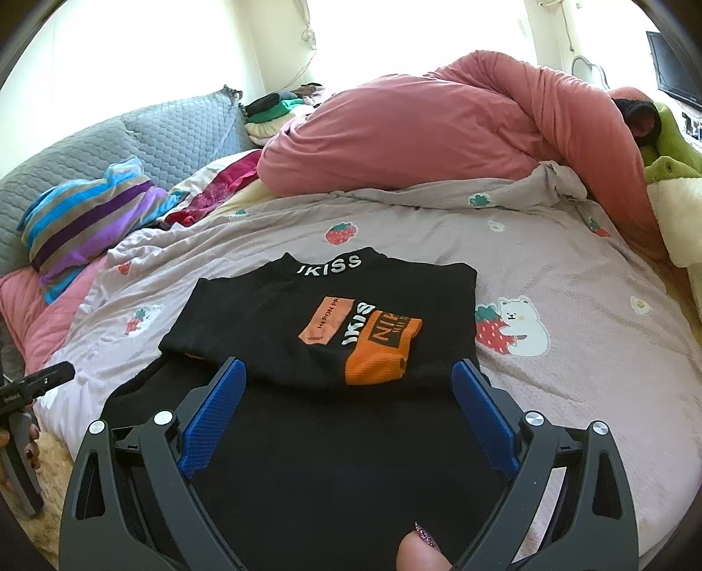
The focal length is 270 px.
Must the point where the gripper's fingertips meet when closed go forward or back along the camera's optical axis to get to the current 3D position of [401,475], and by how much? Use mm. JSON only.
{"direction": "forward", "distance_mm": 22}

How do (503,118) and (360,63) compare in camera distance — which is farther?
(360,63)

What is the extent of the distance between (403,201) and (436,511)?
0.489 metres

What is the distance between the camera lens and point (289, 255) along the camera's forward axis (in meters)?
0.414

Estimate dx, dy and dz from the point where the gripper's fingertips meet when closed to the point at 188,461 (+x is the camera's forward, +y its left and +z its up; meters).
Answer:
(-0.073, 0.048, -0.014)

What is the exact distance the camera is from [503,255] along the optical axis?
33.6cm

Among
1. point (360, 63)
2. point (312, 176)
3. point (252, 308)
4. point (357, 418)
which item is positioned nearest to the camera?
point (357, 418)

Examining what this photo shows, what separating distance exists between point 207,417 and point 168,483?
36 mm

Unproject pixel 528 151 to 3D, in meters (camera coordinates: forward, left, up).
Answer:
(0.408, -0.369, 0.279)

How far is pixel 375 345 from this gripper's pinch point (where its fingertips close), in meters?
0.119

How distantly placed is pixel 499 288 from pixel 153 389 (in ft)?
1.414

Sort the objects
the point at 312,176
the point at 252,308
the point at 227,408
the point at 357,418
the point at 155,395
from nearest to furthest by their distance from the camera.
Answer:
the point at 227,408, the point at 357,418, the point at 155,395, the point at 252,308, the point at 312,176

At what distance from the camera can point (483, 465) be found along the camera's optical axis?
14.1 centimetres

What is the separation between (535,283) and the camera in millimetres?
278

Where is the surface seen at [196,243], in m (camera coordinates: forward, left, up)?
(0.553, 0.357, 0.106)

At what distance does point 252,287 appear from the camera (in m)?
0.385

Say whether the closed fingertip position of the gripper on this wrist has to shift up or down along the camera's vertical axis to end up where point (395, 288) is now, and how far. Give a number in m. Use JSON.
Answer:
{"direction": "up", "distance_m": 0.036}

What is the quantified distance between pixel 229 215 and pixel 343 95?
41.0 cm

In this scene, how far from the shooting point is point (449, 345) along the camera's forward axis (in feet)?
0.770

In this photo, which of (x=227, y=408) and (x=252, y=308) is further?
(x=252, y=308)

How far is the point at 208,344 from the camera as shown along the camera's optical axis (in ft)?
0.897

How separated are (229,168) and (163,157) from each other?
455mm

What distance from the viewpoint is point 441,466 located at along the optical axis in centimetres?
15.1

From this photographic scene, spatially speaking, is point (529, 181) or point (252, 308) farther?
point (529, 181)

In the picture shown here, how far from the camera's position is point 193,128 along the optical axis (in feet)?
3.790

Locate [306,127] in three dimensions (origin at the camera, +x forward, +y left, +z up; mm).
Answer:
(575, 106, 397)

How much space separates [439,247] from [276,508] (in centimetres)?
37.5
